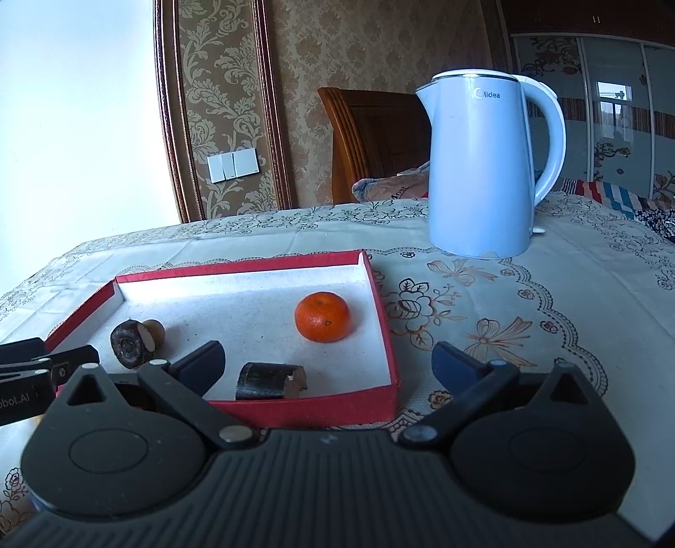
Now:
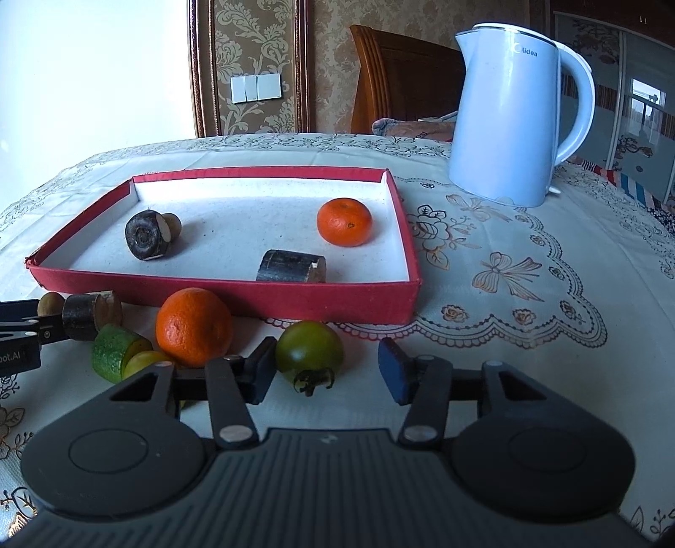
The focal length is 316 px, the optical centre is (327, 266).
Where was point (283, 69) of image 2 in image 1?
[258, 142]
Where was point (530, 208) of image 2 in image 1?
[516, 256]
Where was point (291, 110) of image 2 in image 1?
[270, 183]
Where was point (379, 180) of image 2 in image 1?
[356, 262]
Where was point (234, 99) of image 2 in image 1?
[213, 179]
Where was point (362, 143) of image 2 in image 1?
[340, 214]
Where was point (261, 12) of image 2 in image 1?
[229, 86]
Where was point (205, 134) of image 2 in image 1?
[188, 216]
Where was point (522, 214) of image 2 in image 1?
[508, 266]
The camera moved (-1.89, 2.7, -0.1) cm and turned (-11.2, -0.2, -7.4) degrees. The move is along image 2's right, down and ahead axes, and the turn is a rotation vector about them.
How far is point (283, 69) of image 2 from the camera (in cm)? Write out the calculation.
Same point in image 1: (258, 142)
Lens distortion: too large to triangulate
Depth by eye ≈ 92.4 cm
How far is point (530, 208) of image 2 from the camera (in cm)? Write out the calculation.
Same point in image 1: (516, 256)
Lens distortion: too large to triangulate
Depth by eye ≈ 34.7 cm
